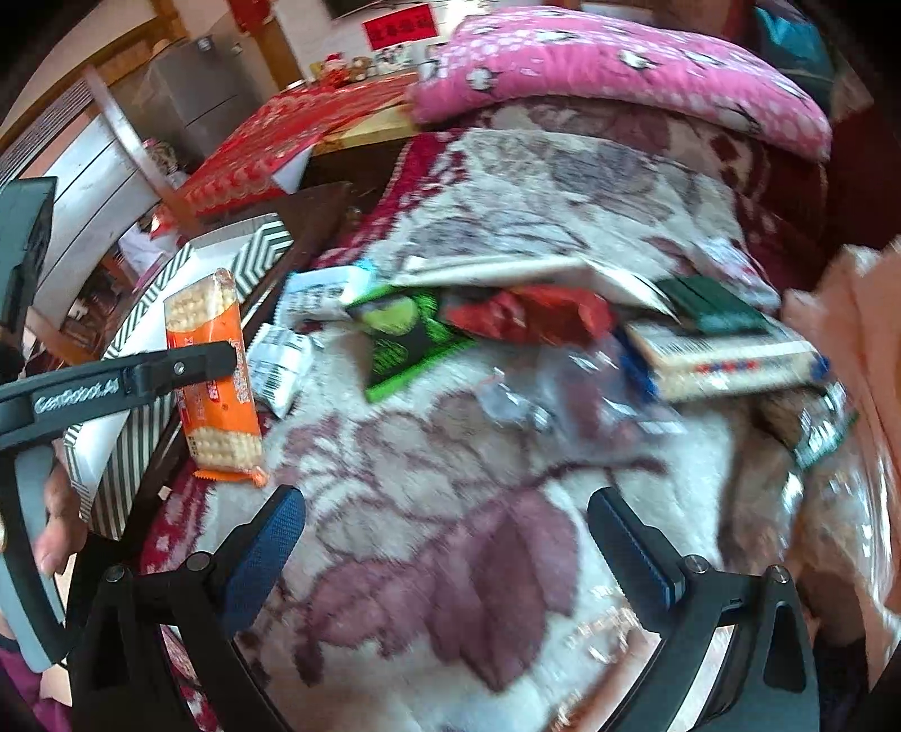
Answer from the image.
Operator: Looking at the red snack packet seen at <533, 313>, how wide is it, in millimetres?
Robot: 28 millimetres
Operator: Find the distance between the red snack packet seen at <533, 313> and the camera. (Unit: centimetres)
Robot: 15.1 centimetres
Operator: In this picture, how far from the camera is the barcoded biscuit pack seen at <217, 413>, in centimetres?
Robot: 15.5 centimetres
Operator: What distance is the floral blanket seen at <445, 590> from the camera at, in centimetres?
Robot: 13.1 centimetres
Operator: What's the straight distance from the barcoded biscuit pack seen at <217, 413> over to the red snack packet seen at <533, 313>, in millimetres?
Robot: 167 millimetres
